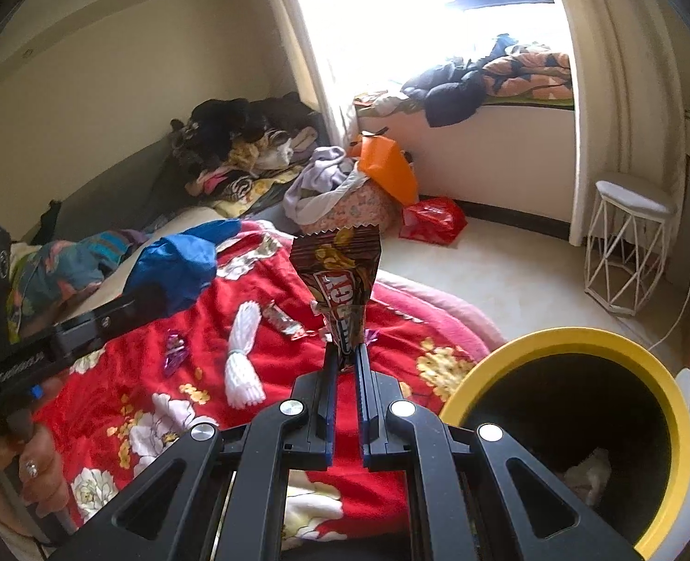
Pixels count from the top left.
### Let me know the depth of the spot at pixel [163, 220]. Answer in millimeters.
~1717 millimeters

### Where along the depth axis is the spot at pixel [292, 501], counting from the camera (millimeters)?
~178 millimeters

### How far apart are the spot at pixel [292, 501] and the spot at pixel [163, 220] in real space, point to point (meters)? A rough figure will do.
~2.08 meters

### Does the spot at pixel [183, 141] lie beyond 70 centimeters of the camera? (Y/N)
Y

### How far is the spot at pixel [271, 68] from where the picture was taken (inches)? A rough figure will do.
~80 inches

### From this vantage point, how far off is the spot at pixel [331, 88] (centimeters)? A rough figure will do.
~154 centimeters

